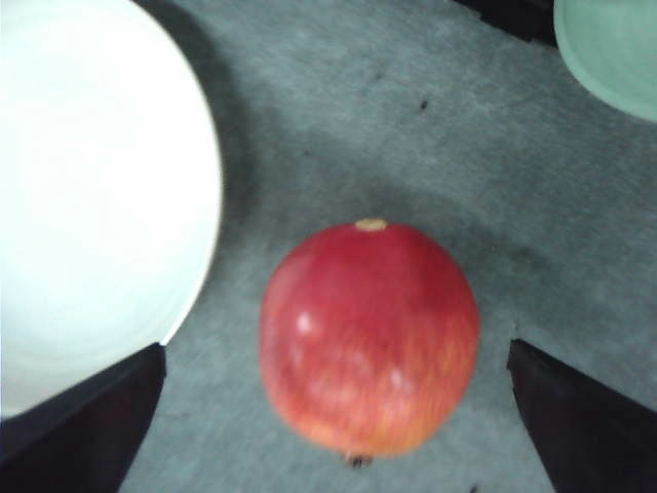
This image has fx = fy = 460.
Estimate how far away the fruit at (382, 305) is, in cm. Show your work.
Real span ≈ 7.7 cm
Edge pixels: (314, 442), (419, 231)
Span in pixels = sqrt((419 - 314)^2 + (442 - 231)^2) = 236 px
Distance = focal length * real span / span in pixels = 460 * 7.7 / 236 = 15.0 cm
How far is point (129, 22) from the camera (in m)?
0.204
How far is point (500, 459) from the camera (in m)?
0.199
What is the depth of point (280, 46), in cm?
21.3
